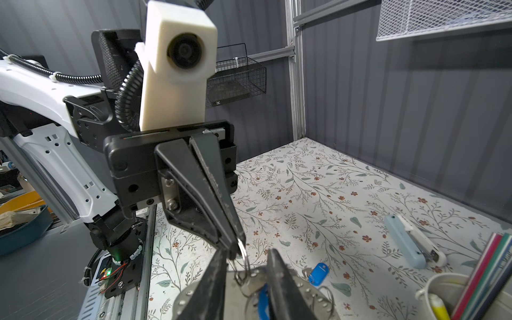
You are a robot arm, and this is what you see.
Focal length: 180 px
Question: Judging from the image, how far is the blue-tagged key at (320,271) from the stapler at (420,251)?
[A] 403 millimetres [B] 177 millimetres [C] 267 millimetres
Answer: [B]

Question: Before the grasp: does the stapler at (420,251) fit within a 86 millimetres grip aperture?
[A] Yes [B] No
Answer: [A]

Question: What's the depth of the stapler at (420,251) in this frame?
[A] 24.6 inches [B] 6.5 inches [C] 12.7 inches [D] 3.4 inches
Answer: [C]

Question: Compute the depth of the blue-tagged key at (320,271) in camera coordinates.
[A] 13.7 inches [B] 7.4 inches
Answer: [A]

